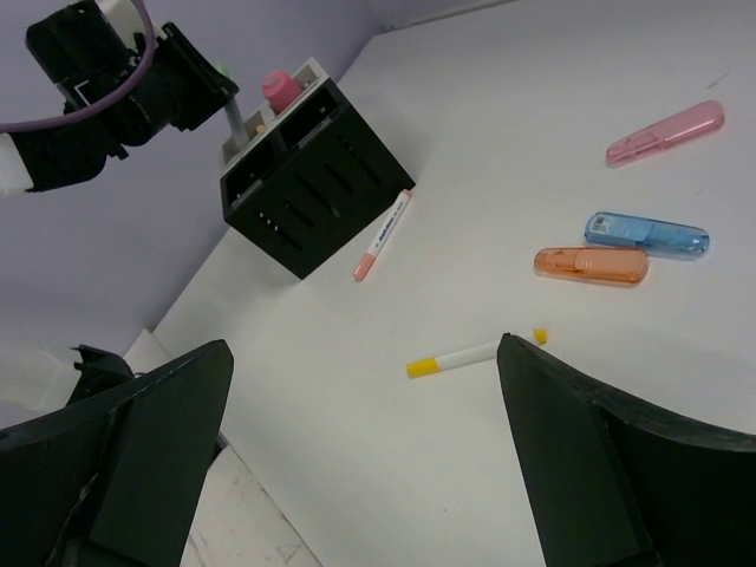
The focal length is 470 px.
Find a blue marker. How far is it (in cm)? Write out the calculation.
Position in the image: (610, 229)
Edge pixels: (645, 249), (649, 219)
Size in the image = √((649 − 645)² + (249 − 219)²) = 30 px
Real size ≈ 2.3 cm
Depth = focal length × real size ÷ size in the image = 470 × 2.3 ÷ 30 = 36.0 cm
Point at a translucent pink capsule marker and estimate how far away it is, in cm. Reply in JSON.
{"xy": [704, 118], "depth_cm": 36.4}
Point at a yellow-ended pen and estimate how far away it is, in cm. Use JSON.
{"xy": [481, 353], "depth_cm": 37.6}
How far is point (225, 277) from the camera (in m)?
0.735
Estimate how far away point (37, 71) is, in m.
0.630
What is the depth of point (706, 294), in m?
0.305
